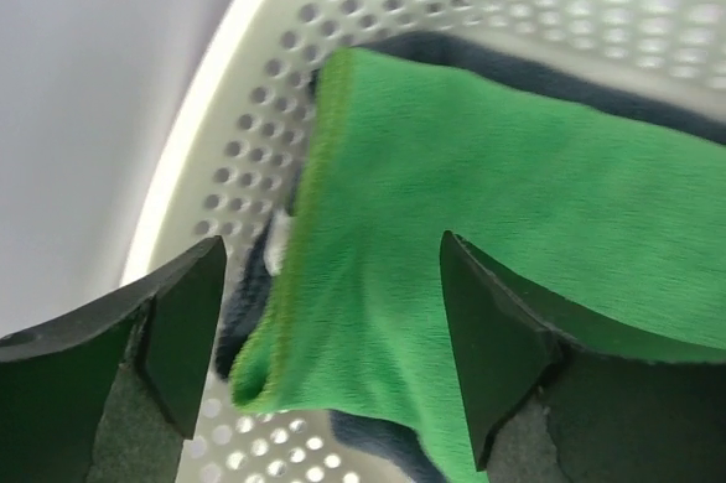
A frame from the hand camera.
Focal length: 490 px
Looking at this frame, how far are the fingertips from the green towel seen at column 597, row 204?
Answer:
Approx. 3.7in.
